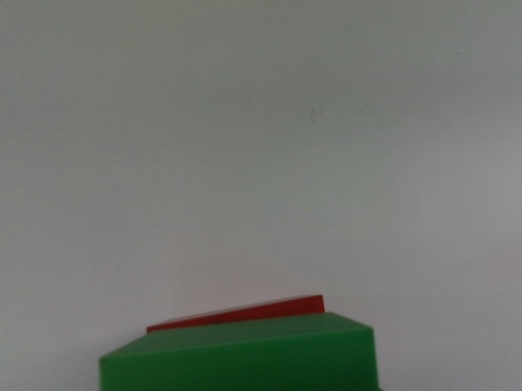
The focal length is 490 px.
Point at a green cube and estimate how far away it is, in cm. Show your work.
Location: (308, 352)
Opposite edges: (111, 351), (374, 351)
Size in the image = 374 − 111 = 263 px
True size ≈ 7.6 cm
Depth = focal length × true size / size in the image = 490 × 7.6 / 263 = 14.2 cm
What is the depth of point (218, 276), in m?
0.184
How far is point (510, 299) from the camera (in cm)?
18.3
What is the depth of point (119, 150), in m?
0.185
